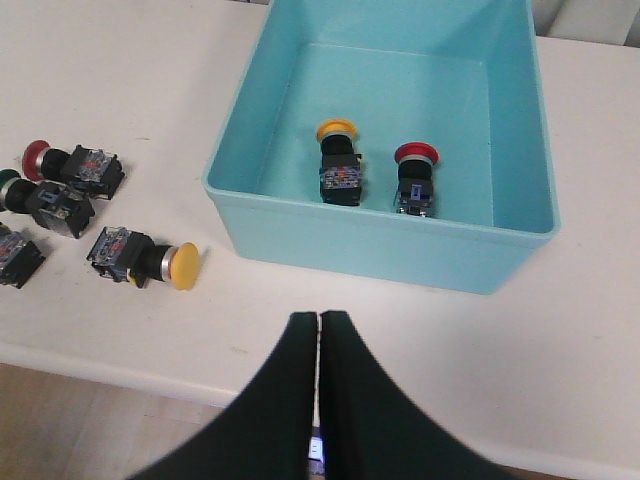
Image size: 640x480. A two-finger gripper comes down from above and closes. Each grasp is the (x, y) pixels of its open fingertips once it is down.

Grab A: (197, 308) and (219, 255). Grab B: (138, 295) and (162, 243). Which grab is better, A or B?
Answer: B

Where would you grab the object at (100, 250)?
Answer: [[132, 300], [161, 238]]

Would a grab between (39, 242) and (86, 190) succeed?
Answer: Yes

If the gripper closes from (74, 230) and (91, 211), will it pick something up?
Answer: No

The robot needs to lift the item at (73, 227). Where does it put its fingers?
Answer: [[22, 212], [107, 225]]

